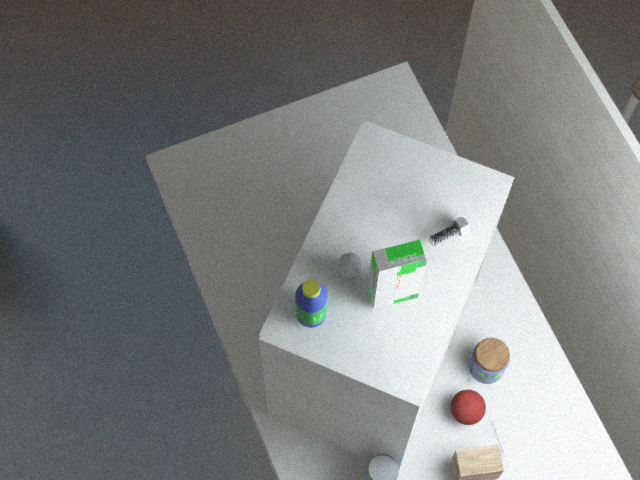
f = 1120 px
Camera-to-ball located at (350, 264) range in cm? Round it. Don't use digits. Two hundred centimetres
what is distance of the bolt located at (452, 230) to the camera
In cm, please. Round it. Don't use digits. Two hundred five centimetres
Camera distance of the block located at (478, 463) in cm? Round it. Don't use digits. Two hundred thirty-three centimetres
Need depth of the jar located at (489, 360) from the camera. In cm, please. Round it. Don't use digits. Two hundred forty-one centimetres
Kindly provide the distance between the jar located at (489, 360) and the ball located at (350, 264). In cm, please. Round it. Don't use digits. Fifty-six centimetres
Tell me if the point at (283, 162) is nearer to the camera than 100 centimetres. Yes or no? No
